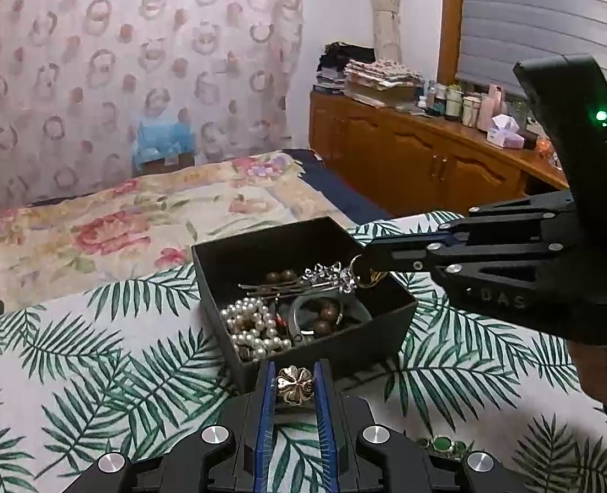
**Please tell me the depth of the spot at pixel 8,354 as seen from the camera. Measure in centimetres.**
21.1 centimetres.

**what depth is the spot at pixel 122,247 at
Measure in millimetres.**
874 millimetres.

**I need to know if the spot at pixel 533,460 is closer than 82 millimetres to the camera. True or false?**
False.

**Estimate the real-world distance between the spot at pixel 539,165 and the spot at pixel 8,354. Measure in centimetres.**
149.9 centimetres.

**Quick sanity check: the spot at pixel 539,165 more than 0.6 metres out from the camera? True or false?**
True.

